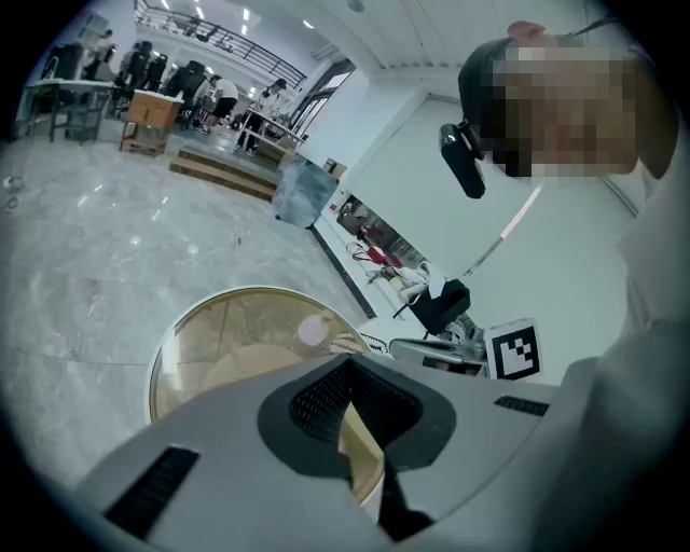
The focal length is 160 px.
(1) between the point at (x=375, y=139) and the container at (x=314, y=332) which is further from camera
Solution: the point at (x=375, y=139)
